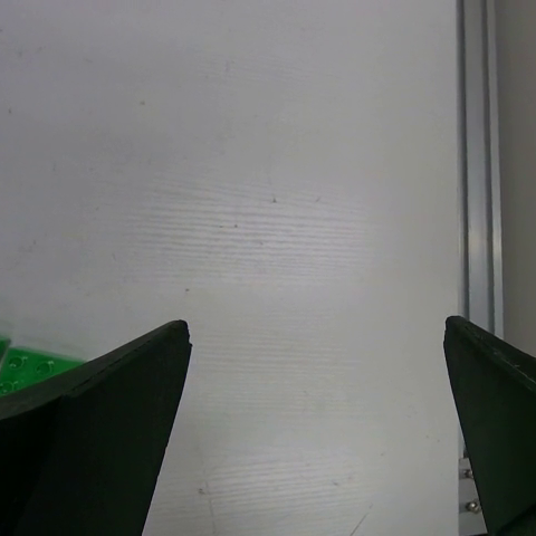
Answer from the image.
<question>What left-right shift would put the TCP in line with the green brick at (28, 367)?</question>
<answer>left by 188 mm</answer>
<question>Moving forward 40 mm along where it's aimed, does the hand stay short of the green brick at (28, 367)?</question>
<answer>yes</answer>
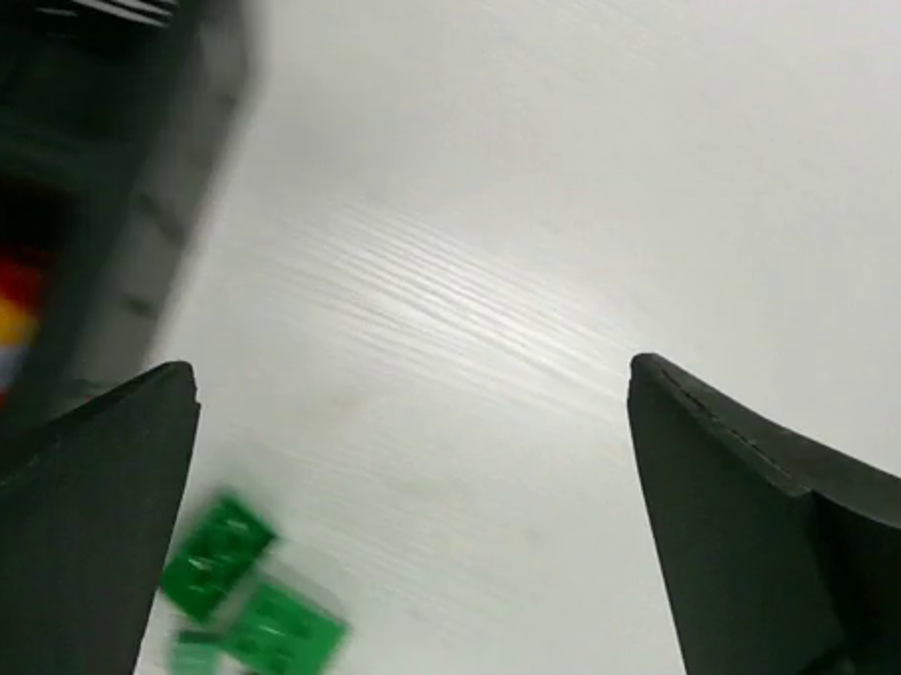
<question>What left-right shift would put the TCP in line with the green brick at (225, 546)?</question>
<answer>left by 83 mm</answer>
<question>Moving forward 68 mm along where it's aimed, does the hand stay short of the green brick at (225, 546)?</question>
<answer>no</answer>
